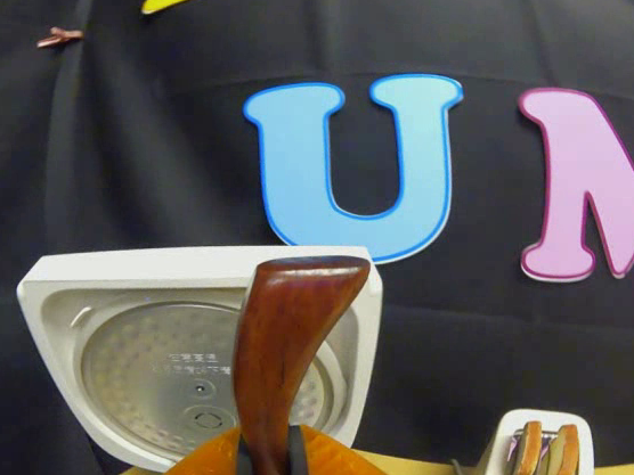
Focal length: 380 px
Q: distance between the point at (583, 258) and the point at (362, 92)? Use inches. Answer in JSON.
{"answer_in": 17.1}
Please report how much more distance separates the camera from the point at (469, 15) than from the spoon handle seen at (284, 343). Use inches. Answer in JSON.
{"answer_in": 14.3}
Tell me the distance between the camera and the point at (583, 258). Use inches. Answer in JSON.
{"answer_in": 17.0}
Going by depth from the camera, is the point at (384, 390) the nearer one relative to the raised lid seen at (177, 354)? Answer in JSON.
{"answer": false}
So how far is the spoon handle seen at (284, 343) from the raised lid seen at (177, 354)? Use inches. Answer in JSON.
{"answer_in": 6.3}
In this picture, how far from the camera is the point at (362, 92)? Use inches. Answer in JSON.
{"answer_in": 20.7}
From where this photo was taken, how far away is the point at (503, 312)? Use inches. Answer in JSON.
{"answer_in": 19.0}
Estimate, in the real 3D scene, the distance from the point at (469, 15) to the point at (68, 403). Use inches. Answer in JSON.
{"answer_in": 29.6}
